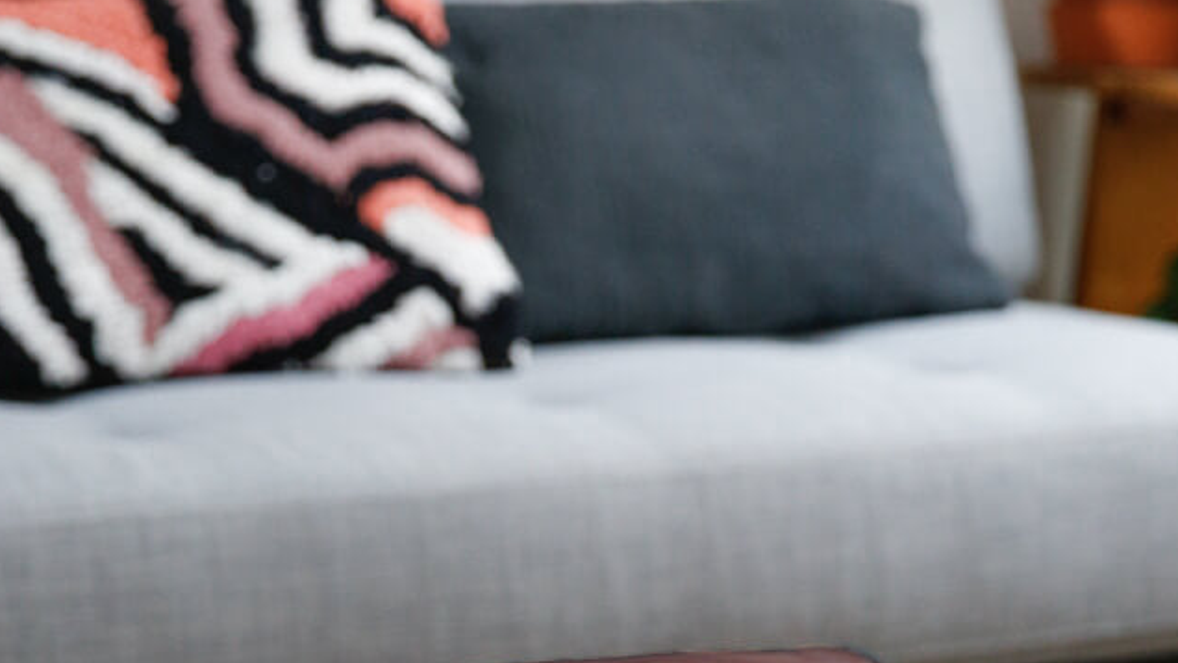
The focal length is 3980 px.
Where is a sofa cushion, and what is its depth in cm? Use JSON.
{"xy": [715, 163], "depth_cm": 325.2}
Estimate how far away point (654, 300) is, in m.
3.235
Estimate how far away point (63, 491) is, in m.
2.584
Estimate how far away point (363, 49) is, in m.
3.115
